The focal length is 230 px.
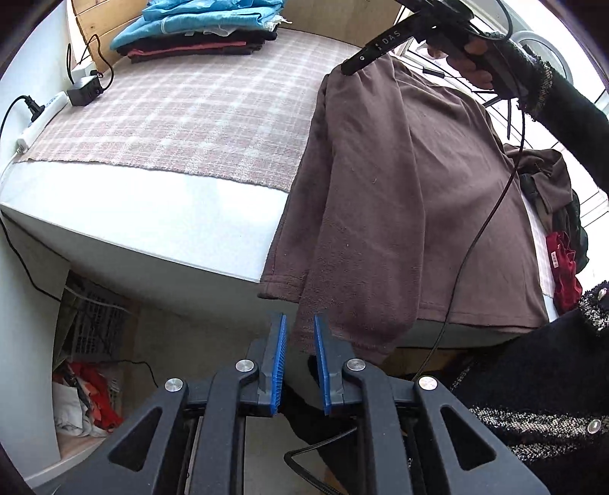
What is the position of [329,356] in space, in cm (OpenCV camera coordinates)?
(1.1, 3.8, 8.5)

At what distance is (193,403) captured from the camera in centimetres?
6.2

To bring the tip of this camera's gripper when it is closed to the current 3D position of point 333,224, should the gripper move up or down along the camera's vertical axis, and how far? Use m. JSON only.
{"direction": "up", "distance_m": 0.059}

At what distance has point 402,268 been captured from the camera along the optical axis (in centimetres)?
16.1

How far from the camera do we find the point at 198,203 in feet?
0.556

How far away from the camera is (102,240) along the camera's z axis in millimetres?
142

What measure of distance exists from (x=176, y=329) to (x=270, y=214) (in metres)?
0.825

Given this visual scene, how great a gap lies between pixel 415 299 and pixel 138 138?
309 mm

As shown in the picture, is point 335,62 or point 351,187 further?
point 335,62

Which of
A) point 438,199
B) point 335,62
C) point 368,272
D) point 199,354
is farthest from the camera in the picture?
point 199,354

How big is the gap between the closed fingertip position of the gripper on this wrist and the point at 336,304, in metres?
0.029

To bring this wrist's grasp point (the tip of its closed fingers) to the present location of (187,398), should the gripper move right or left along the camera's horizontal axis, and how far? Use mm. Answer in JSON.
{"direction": "left", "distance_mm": 39}

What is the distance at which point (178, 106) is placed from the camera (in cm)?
20.9

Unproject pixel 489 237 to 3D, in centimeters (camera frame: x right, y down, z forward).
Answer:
(22.8, -2.7, 21.7)

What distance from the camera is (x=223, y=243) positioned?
16.2 centimetres

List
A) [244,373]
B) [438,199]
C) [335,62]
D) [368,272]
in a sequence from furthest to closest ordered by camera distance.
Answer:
[335,62], [438,199], [368,272], [244,373]

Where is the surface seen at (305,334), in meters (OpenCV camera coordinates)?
(0.002, 0.047, 0.140)

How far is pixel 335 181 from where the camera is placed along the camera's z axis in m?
0.173

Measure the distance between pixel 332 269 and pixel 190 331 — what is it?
0.828m

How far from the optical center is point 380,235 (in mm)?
165

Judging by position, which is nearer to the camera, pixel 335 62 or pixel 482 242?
pixel 482 242

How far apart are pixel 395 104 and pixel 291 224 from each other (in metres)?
0.209

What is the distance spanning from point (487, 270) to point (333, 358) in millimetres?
226

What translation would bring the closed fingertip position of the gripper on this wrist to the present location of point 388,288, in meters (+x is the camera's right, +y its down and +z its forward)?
(0.060, -0.014, 0.024)

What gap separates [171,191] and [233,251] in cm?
8.0

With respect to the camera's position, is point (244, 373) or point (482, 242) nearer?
point (244, 373)

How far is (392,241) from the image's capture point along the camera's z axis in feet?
0.544
